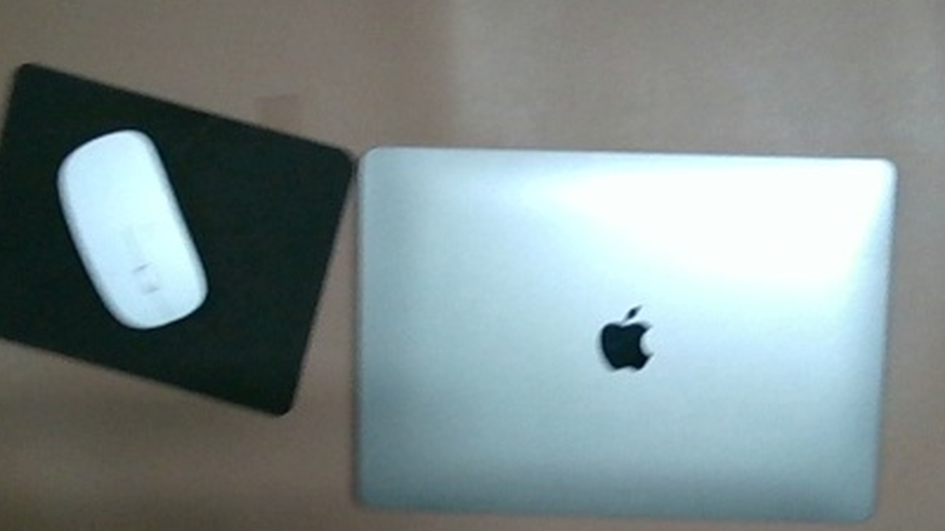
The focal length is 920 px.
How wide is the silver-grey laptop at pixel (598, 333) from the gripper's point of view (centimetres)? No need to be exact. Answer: 21
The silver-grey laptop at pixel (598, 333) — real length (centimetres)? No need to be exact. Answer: 30
